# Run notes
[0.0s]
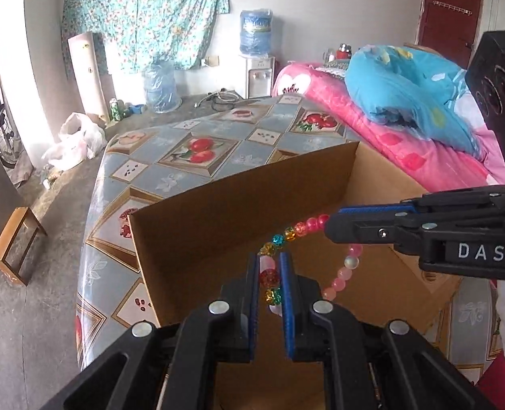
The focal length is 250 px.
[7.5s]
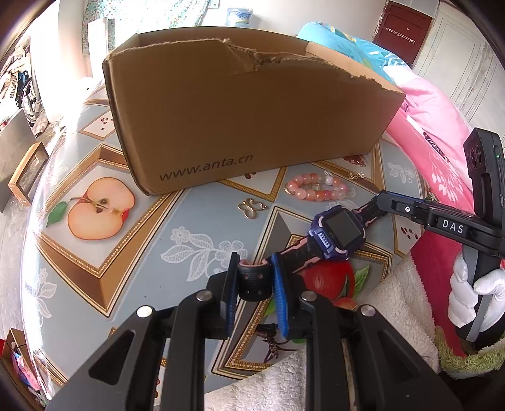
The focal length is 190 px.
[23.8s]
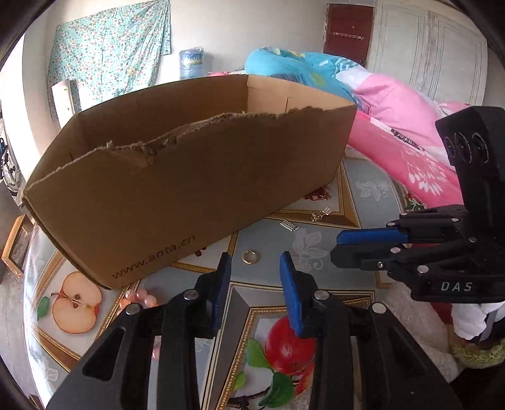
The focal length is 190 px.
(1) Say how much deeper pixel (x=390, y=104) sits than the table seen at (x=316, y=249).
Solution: 0.216 m.
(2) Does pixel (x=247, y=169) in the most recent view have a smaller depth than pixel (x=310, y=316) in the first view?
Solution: No.
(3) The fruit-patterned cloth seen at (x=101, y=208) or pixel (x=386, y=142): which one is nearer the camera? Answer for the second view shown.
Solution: The fruit-patterned cloth seen at (x=101, y=208).
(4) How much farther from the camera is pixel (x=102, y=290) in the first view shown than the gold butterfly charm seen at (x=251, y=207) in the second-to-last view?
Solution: 0.108 m.
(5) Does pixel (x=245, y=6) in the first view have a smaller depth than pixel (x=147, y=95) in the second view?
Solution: No.
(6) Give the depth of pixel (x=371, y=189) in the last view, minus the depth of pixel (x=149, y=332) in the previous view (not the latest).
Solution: 0.178 m.
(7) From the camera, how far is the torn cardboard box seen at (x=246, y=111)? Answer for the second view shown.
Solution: 0.111 m.
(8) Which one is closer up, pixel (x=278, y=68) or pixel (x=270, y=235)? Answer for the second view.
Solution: Pixel (x=278, y=68).
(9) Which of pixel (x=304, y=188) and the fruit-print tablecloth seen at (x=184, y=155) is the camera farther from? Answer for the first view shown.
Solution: The fruit-print tablecloth seen at (x=184, y=155).
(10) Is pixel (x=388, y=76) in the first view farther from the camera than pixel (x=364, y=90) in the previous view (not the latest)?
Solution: Yes.
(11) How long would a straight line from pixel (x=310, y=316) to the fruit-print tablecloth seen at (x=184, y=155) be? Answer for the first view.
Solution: 0.440 m.
